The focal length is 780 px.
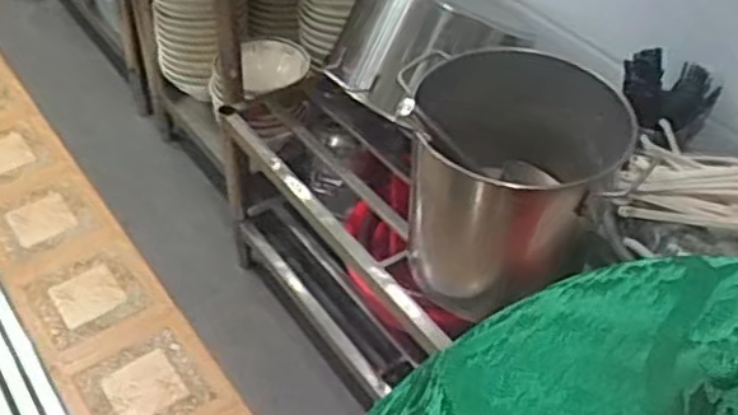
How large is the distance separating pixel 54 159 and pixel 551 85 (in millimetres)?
1384

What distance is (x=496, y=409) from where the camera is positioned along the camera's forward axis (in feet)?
0.69

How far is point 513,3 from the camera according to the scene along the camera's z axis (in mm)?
1495

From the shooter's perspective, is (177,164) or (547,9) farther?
(177,164)

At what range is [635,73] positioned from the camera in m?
1.23

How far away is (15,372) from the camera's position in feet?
5.23

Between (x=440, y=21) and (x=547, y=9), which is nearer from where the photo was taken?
(x=440, y=21)

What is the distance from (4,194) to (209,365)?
760 mm

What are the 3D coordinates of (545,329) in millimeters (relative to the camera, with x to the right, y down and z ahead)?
(52, 36, 230)

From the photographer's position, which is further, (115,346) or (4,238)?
(4,238)

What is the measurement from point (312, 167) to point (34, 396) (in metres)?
0.72

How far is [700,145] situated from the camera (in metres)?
1.32

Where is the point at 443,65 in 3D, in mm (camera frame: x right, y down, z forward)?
(108, -207, 1139)

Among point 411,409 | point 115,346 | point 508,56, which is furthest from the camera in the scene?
point 115,346

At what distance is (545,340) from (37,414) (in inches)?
60.17

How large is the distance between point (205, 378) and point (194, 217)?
1.598 feet

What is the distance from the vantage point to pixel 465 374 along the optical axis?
22.4 cm

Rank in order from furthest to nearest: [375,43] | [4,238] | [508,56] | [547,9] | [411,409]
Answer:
[4,238]
[547,9]
[375,43]
[508,56]
[411,409]

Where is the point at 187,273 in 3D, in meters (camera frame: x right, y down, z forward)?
(-0.435, 0.157, 1.876)

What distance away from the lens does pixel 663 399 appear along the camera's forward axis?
195mm

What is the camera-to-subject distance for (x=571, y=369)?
0.695 ft

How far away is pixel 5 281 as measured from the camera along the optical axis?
5.805 ft

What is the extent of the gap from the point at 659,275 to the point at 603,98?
0.97m
